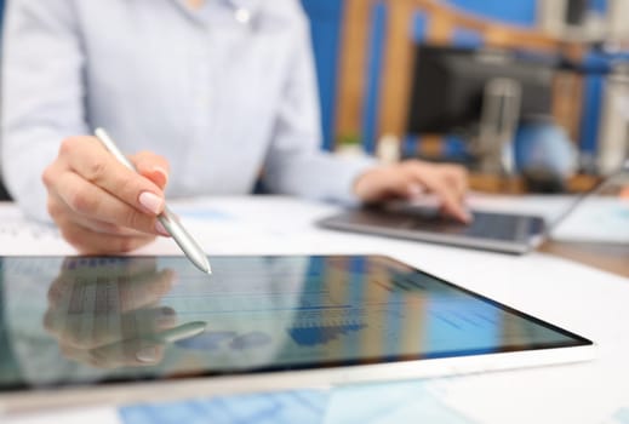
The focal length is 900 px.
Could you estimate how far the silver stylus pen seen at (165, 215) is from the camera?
0.624 metres
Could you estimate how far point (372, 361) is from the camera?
0.487 metres
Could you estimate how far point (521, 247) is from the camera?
0.769 metres
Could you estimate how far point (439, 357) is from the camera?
0.499 metres
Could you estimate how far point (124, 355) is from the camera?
0.471 metres
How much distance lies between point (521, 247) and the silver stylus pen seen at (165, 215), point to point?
0.316 metres
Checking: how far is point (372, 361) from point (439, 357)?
0.040 metres
